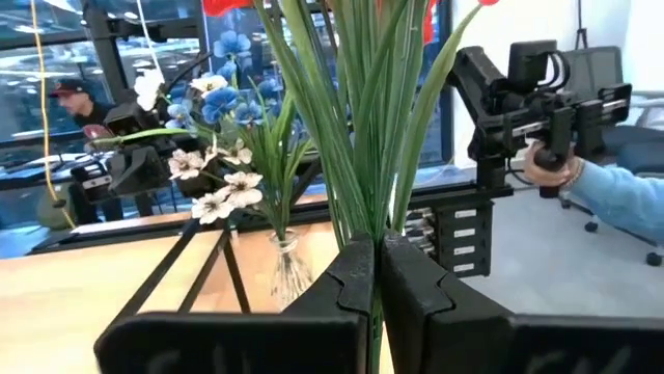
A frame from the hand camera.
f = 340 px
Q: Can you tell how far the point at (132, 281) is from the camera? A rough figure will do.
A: About 29 centimeters.
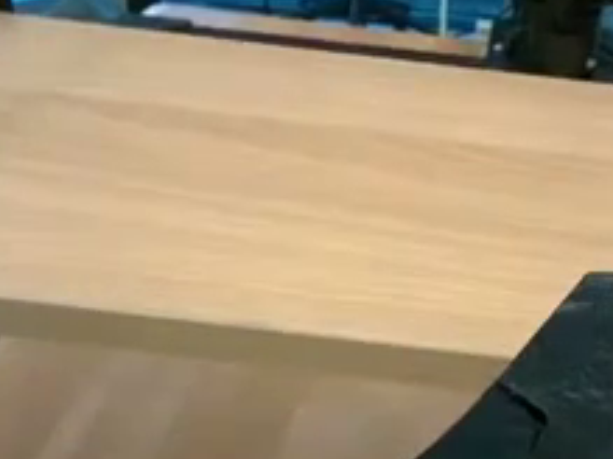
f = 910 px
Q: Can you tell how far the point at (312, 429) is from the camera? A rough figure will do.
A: About 42 centimeters.
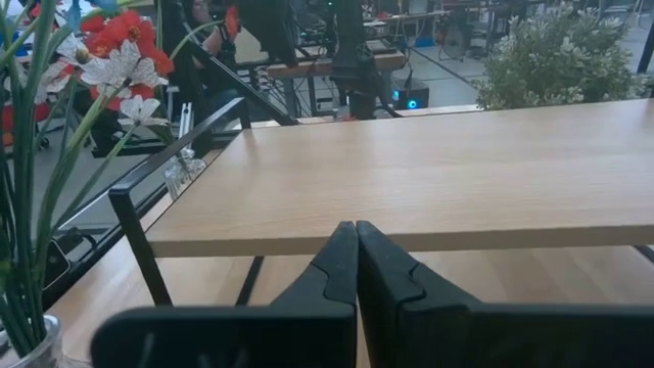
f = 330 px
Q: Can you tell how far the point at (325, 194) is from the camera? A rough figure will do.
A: About 20 centimeters.
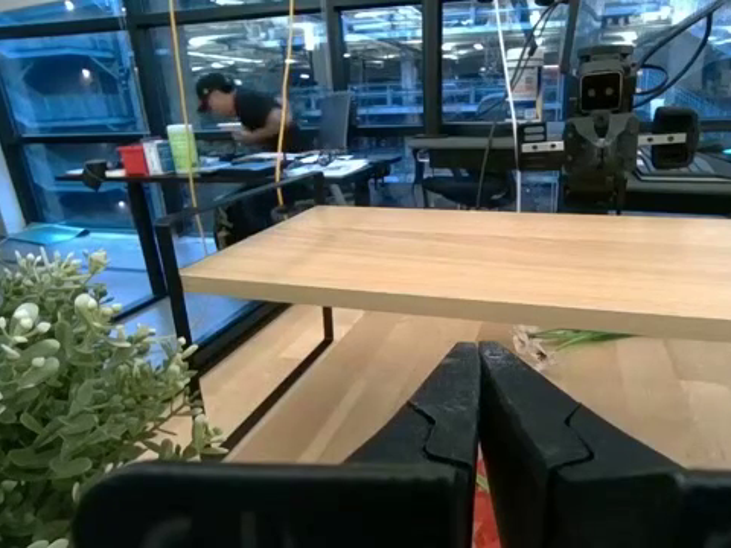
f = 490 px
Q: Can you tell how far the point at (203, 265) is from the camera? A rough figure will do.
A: About 33 centimeters.
